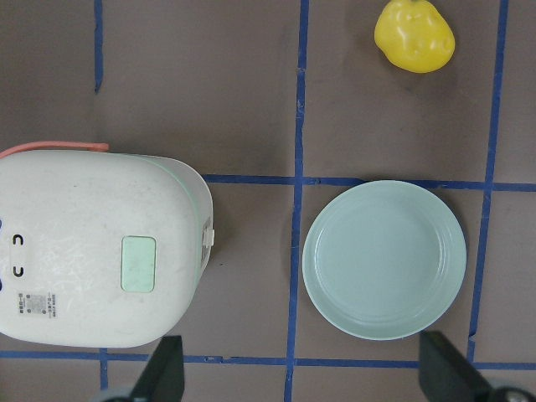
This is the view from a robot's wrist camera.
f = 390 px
How far must you still advance to be level with the button at <140, 264>? A rough figure will do. -> 14 cm
Need the left-right offset of the button at <140, 264> wrt the fingertips. A rough figure will do. -> left by 11 cm
